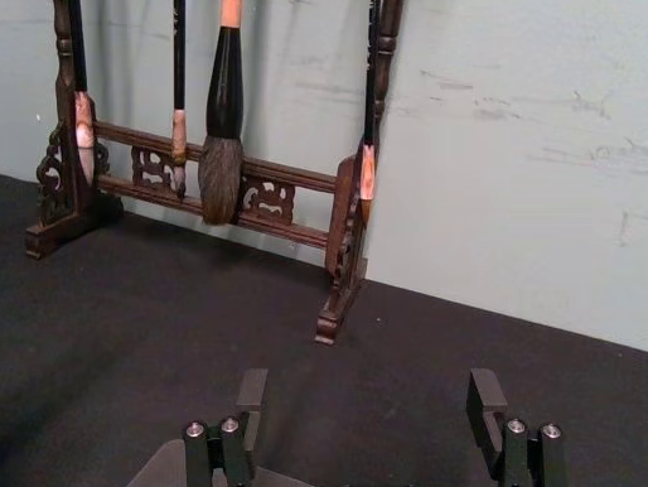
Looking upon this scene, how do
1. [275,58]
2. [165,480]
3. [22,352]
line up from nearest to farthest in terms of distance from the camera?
[165,480], [22,352], [275,58]

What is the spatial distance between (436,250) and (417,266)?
2.3 cm

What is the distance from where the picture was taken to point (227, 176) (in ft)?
1.155

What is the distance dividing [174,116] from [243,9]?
104mm

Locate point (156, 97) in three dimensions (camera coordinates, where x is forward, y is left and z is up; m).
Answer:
(0.446, 0.149, 0.131)

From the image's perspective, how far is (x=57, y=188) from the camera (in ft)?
1.373

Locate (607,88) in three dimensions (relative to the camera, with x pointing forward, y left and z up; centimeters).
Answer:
(31.5, -18.7, 10.2)

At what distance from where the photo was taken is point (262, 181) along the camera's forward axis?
0.377m

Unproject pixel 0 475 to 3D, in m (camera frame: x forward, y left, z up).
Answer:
(0.244, 0.153, -0.110)

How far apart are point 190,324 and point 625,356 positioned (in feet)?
1.072

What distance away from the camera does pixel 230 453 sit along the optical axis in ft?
0.438

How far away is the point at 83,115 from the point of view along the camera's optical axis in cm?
38.5

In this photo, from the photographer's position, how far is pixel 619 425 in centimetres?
30.6

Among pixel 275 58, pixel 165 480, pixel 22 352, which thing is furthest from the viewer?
pixel 275 58

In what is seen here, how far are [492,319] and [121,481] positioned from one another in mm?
285

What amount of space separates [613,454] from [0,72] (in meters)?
0.612

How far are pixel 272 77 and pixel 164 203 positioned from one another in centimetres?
13.5

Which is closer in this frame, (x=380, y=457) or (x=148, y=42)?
(x=380, y=457)

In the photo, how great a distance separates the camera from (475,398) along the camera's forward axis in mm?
154

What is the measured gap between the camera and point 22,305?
0.361 m

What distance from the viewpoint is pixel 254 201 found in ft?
1.268

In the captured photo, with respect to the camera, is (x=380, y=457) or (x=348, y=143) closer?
(x=380, y=457)
